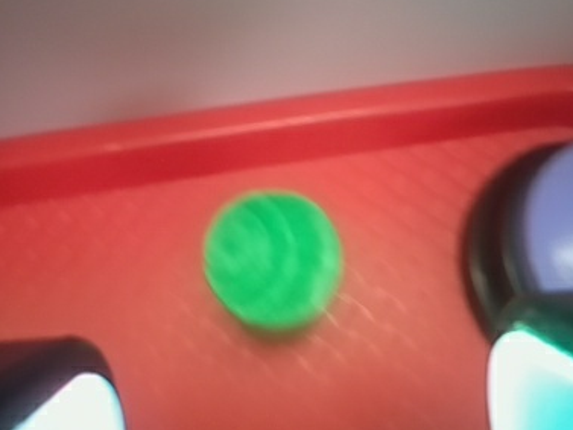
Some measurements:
Relative to the camera, the spot at (385,222) sits at a depth of 170 mm.
From the lens, the spot at (322,35) is about 142 mm away.
Along the camera's viewing axis, the spot at (336,35) is 143 mm out.
The spot at (96,53) appears at a camera distance of 137 mm.
